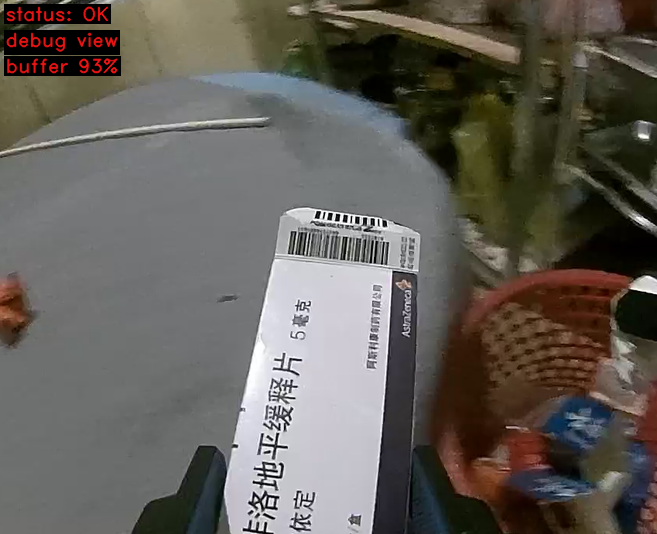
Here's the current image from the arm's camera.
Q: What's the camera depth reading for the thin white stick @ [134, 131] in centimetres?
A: That's 54.9 centimetres.
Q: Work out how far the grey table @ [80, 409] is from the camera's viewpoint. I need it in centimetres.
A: It's 25.6 centimetres away.
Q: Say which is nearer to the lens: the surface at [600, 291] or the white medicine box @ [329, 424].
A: The white medicine box @ [329, 424], by the look of it.
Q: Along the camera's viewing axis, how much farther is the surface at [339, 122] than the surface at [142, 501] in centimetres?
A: Around 21.6 centimetres deeper.
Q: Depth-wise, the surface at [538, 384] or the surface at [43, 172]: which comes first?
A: Should be the surface at [538, 384].
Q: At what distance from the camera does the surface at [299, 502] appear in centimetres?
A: It's about 10.2 centimetres away.
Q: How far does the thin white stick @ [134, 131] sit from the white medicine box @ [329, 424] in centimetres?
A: The distance is about 54.2 centimetres.
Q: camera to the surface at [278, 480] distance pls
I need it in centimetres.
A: I'd estimate 10.5 centimetres.
